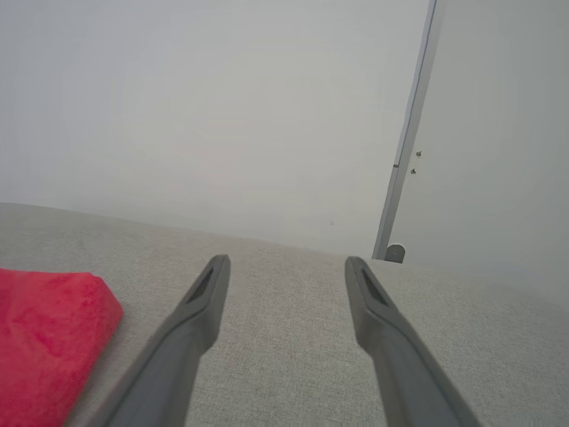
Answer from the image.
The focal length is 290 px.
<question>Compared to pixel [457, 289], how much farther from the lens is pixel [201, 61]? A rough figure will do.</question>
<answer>It's 0.11 m deeper.</answer>
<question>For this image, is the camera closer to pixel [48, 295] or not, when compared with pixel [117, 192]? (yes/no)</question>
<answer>yes</answer>
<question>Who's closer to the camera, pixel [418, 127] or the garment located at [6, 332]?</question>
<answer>The garment located at [6, 332] is nearer the lens.</answer>
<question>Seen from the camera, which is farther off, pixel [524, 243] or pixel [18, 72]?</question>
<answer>Pixel [524, 243] is more distant.</answer>
